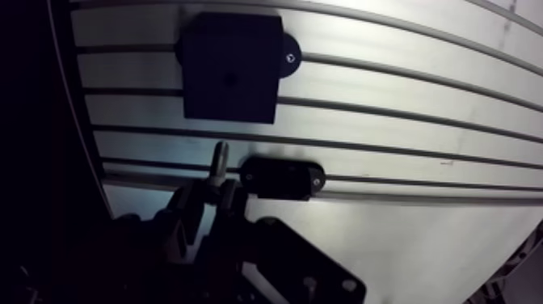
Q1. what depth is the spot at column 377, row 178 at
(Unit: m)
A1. Around 0.388 m.

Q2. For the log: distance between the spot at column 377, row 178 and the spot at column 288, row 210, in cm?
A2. approx 12.5 cm

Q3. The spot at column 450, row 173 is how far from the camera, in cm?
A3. It's about 37.9 cm away.

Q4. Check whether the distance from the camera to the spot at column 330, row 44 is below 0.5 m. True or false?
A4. True.

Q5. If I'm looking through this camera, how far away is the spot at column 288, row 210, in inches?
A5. Looks like 16.1 in.

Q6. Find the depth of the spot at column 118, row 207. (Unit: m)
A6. About 0.402 m from the camera.

